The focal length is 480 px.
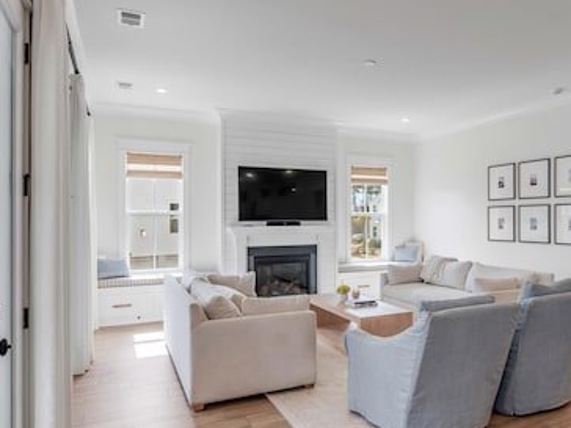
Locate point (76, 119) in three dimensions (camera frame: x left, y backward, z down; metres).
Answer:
(1.65, -4.19, -0.76)

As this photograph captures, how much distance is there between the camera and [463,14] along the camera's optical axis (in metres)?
3.36

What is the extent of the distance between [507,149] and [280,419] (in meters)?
4.81

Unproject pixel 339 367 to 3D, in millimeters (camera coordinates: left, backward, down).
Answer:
(-491, -4159, 1349)

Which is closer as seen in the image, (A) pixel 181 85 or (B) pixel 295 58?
(B) pixel 295 58

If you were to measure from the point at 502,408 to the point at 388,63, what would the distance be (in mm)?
3184

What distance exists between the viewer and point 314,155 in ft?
23.7

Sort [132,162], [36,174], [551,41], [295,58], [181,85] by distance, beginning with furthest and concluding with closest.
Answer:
[132,162], [181,85], [295,58], [551,41], [36,174]

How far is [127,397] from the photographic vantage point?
151 inches

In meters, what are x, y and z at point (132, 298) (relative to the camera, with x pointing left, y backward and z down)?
(1.86, -6.34, 1.06)

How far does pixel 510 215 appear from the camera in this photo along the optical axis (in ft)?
20.0

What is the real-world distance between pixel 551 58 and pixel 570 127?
1.47 meters

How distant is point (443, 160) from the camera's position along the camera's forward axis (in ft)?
24.6

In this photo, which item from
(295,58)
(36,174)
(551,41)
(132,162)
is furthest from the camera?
(132,162)

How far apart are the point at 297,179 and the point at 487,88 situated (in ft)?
9.69

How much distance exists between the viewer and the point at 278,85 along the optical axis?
543 cm

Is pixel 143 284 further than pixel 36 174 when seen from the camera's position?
Yes

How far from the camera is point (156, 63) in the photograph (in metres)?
4.85

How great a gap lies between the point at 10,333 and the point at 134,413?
4.55 ft

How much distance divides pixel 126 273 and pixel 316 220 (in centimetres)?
265

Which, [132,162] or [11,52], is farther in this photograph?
[132,162]

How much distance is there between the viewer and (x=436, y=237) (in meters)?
7.62

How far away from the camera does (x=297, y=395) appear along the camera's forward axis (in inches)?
140
